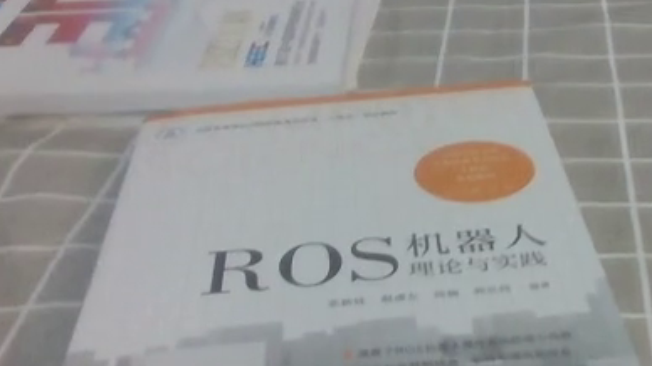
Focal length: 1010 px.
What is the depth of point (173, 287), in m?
0.367
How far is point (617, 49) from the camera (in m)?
0.575
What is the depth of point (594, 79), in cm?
54.5
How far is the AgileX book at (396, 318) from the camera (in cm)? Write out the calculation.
Real size ≈ 18.5 cm
Edge pixels: (68, 352), (613, 296)
Apparent size = √((613 - 68)² + (352 - 296)²) = 548 px
Depth = focal length · real size / apparent size = 1010 · 18.5 / 548 = 34.1 cm
